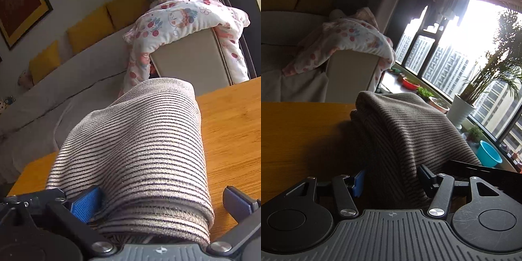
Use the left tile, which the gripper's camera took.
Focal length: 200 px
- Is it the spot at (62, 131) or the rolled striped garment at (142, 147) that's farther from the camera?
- The spot at (62, 131).
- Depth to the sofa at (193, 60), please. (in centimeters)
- 63.2 cm.
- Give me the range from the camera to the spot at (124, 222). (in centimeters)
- 9.7 cm.
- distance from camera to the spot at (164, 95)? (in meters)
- 0.164 m.
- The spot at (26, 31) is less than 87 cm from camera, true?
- No.
